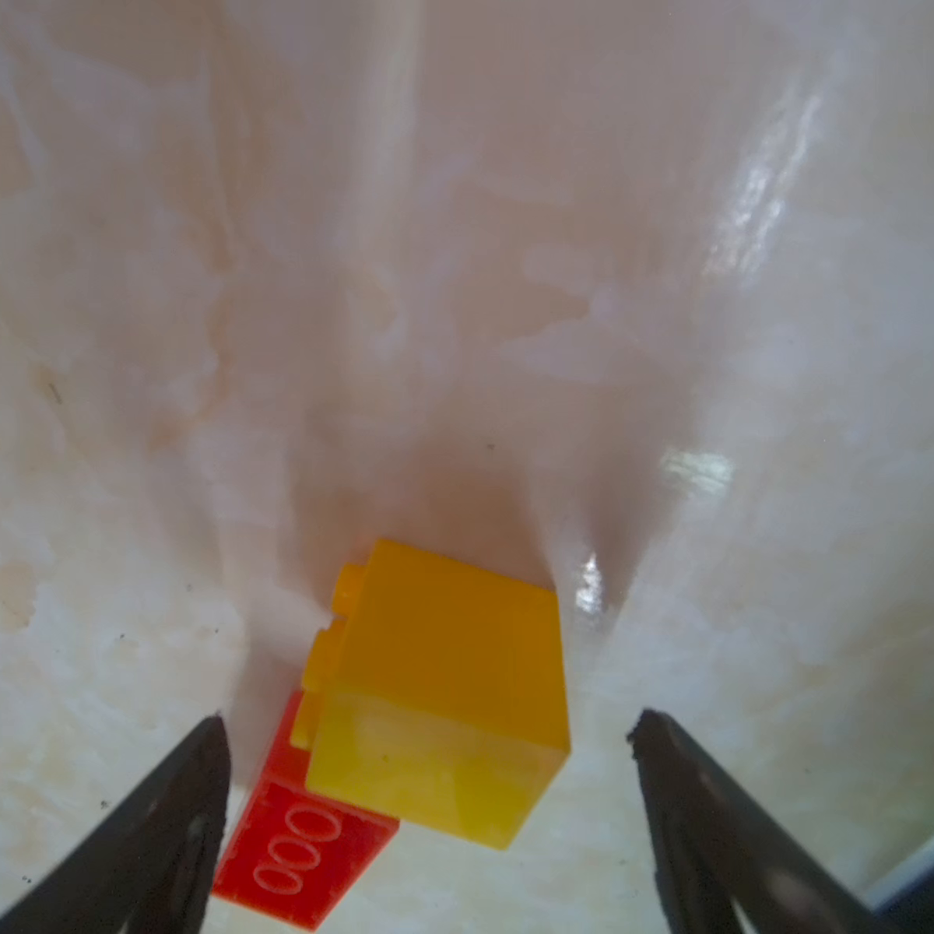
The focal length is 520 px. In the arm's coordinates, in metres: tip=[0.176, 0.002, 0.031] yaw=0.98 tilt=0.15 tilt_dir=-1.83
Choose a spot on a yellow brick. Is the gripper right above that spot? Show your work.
Yellow brick: at (447, 689)
Spot straight below the gripper: (429, 753)
Error right in the image ≈ 0.003 m
Error up in the image ≈ 0.020 m
Image right, in the arm's axes = (cos(yaw), sin(yaw)) = (cos(0.98), sin(0.98)) = (0.557, 0.830)
Image up, in the arm's axes = (-sin(yaw), cos(yaw)) = (-0.830, 0.557)
Move = error right * image right + error up * image up = 0.003 * (0.557, 0.830) + 0.020 * (-0.830, 0.557) = (-0.015, 0.014) m
Target = tip + move = (0.176, 0.002) + (-0.015, 0.014) = (0.161, 0.016) m
Distance to move = sqrt((-0.015)^2 + 0.014^2) = 0.021 m
Lined up (within 0.02 m)? 0.021 >= 0.02, so no
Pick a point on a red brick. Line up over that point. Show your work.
Red brick: at (301, 843)
Spot straight below the gripper: (429, 753)
Error right in the image ≈ -0.030 m
Error up in the image ≈ -0.044 m
Image right, in the arm's axes = (cos(yaw), sin(yaw)) = (cos(0.98), sin(0.98)) = (0.557, 0.830)
Image up, in the arm's axes = (-sin(yaw), cos(yaw)) = (-0.830, 0.557)
Move = error right * image right + error up * image up = -0.030 * (0.557, 0.830) + (-0.044) * (-0.830, 0.557) = (0.020, -0.049) m
Target = tip + move = (0.176, 0.002) + (0.020, -0.049) = (0.196, -0.047) m
Distance to move = sqrt(0.020^2 + (-0.049)^2) = 0.053 m
Lined up already (within 0.02 m)? 0.053 >= 0.02, so no
